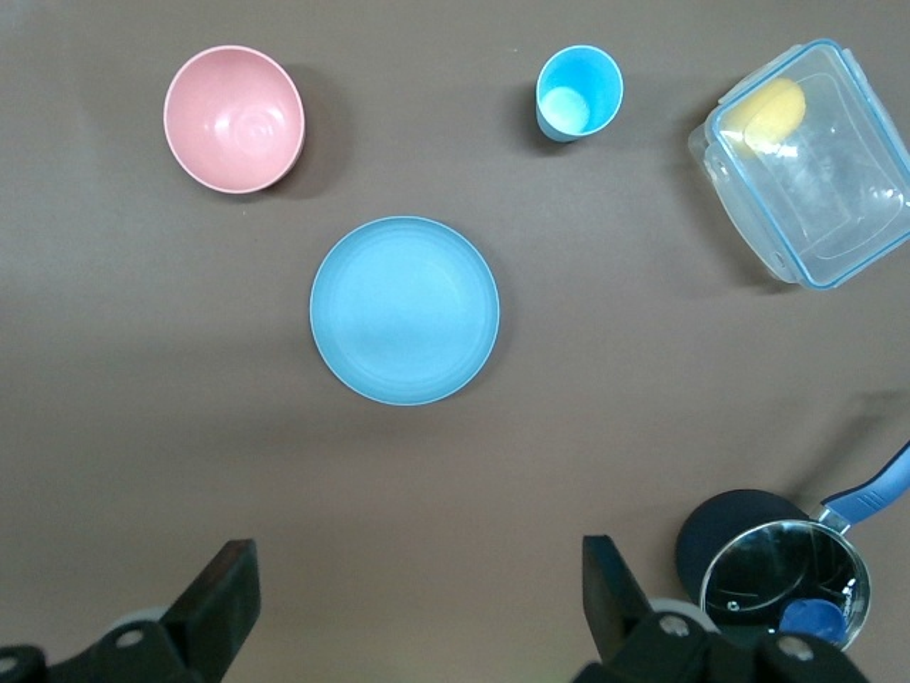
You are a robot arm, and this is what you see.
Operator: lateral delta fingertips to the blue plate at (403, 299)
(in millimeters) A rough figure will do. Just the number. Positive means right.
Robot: -45
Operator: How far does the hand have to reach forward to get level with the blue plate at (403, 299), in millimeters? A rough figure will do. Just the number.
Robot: 440
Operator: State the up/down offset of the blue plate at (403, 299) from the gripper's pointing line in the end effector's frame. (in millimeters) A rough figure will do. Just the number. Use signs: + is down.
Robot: -57
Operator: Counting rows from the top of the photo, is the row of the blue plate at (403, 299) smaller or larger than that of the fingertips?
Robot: smaller
